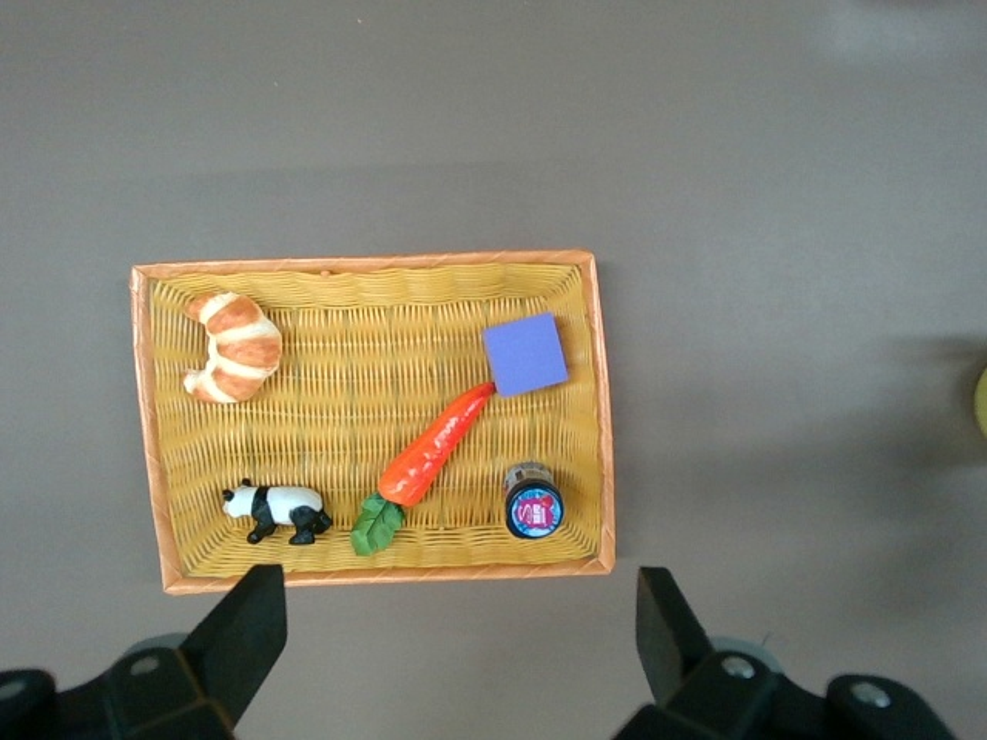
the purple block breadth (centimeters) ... 6.3
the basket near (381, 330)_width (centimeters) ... 27.8
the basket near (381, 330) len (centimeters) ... 39.7
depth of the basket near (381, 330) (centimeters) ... 56.6
